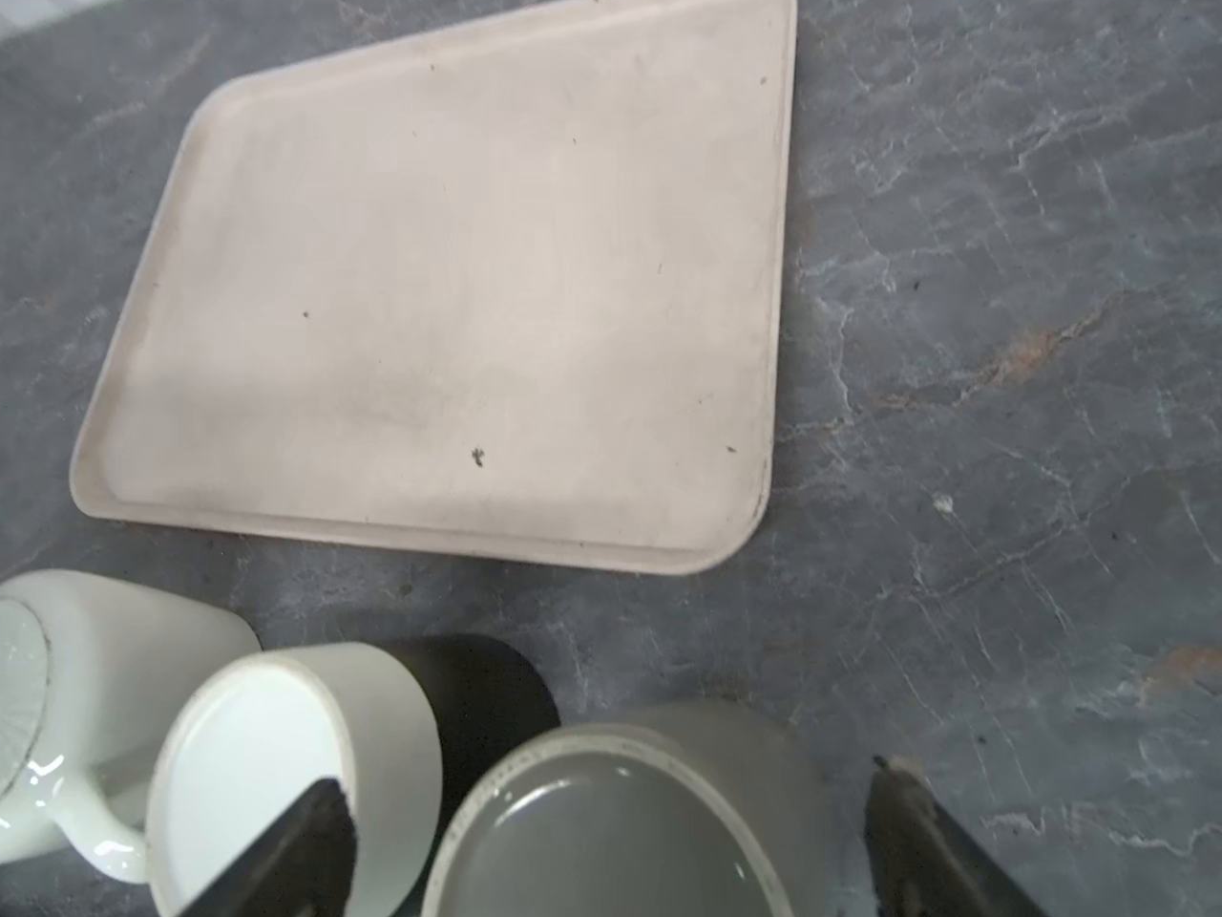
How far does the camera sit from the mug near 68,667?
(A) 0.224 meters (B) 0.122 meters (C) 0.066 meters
A
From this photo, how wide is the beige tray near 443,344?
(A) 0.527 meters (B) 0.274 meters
B
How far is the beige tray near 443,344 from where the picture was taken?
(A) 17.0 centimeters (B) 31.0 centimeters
B
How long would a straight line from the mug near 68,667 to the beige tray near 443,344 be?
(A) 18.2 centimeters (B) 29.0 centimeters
A
